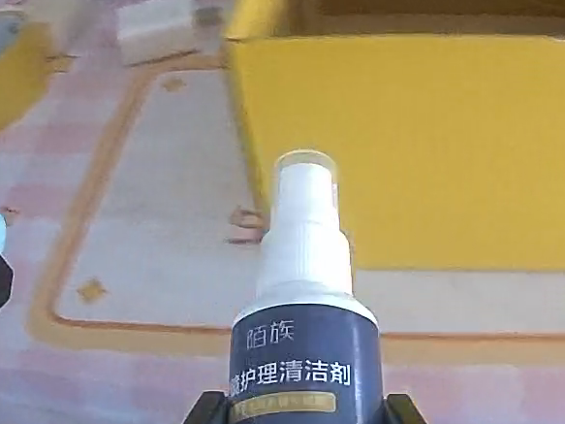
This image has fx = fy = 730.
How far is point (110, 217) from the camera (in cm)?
35.9
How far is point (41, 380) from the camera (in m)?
0.299
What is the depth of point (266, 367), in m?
0.128
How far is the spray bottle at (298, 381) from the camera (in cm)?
13.3
